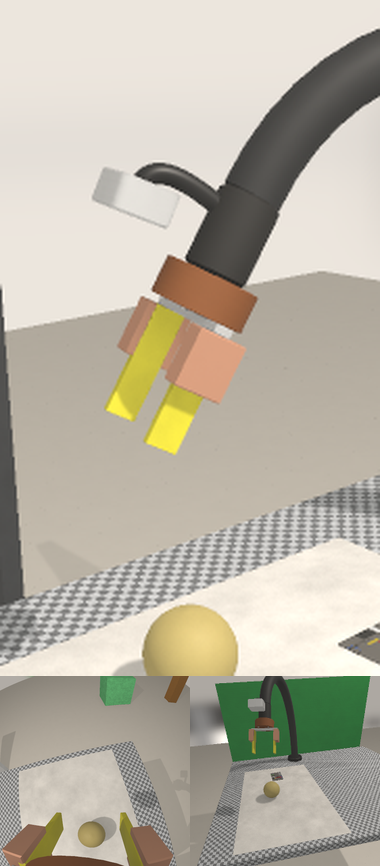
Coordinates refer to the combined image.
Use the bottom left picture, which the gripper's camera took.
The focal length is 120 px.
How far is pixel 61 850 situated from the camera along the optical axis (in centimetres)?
27.2

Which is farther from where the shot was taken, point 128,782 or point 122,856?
point 128,782

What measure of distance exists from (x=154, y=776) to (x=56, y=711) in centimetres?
180.1

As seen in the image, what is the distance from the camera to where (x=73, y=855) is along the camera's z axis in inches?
10.51

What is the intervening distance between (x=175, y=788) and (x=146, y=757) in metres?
0.533

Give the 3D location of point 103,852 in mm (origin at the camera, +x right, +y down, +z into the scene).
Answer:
(21, 217, 271)

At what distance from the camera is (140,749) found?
1.451 meters

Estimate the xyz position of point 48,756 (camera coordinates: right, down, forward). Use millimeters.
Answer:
(-583, -179, 1417)

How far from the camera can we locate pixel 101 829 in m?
0.251

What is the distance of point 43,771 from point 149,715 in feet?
6.650

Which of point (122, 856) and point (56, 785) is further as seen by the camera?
point (56, 785)

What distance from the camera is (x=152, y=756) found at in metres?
1.410

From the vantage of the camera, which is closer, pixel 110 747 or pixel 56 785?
pixel 56 785

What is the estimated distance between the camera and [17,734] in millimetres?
1609

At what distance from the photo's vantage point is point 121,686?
1.531m

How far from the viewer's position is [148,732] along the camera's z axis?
1.585 meters

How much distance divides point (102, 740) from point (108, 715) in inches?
20.84
